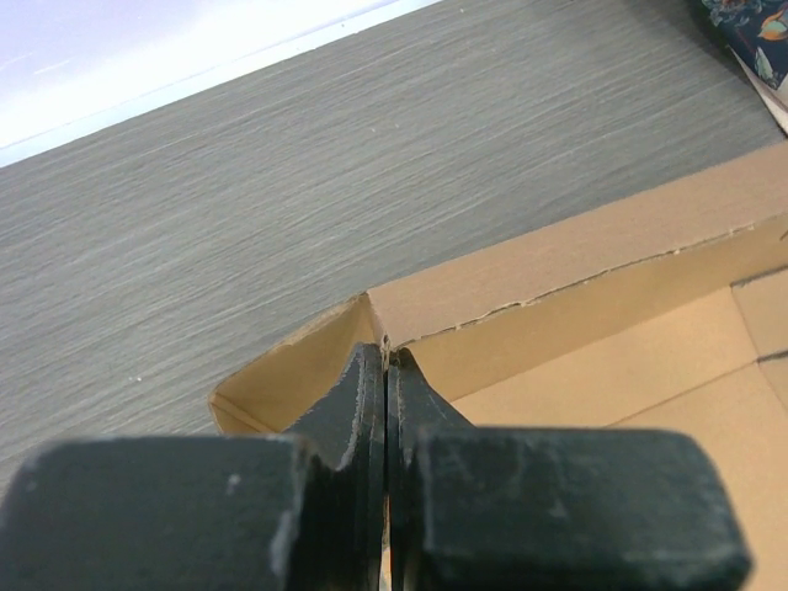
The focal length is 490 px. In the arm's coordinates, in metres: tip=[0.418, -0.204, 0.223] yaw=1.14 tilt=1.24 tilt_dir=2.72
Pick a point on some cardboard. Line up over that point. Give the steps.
Cardboard: pixel (649, 341)
Spot straight below the gripper: (393, 428)
Offset right in the image ~ 0.184 m
Offset up in the image ~ 0.058 m
Image right, in the arm's axes = (cos(yaw), sin(yaw)) = (cos(1.14), sin(1.14)) = (0.418, 0.909)
Image up, in the arm's axes = (-sin(yaw), cos(yaw)) = (-0.909, 0.418)
Move = offset right * image right + offset up * image up = 0.184 * (0.418, 0.909) + 0.058 * (-0.909, 0.418) = (0.024, 0.192) m
New position = tip + move = (0.418, -0.204) + (0.024, 0.192) = (0.442, -0.012) m
Distance to move = sqrt(0.024**2 + 0.192**2) = 0.193 m
Lined up already (within 0.02 m)? 0.193 >= 0.02, so no
